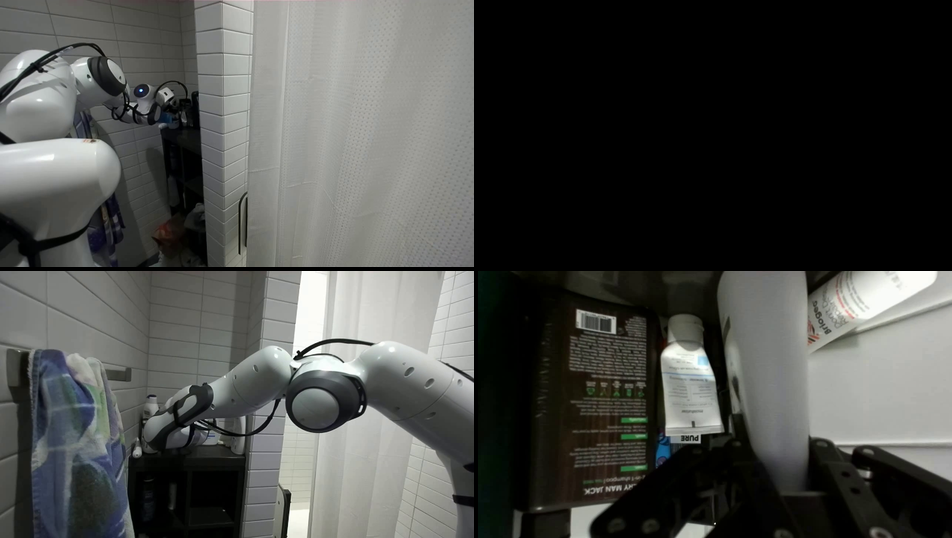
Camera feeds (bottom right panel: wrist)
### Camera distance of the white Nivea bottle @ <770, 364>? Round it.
12 cm

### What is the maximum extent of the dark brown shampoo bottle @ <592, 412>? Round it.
13 cm

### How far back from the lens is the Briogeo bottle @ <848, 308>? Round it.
15 cm

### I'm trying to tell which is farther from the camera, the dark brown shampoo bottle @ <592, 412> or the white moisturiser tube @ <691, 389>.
the white moisturiser tube

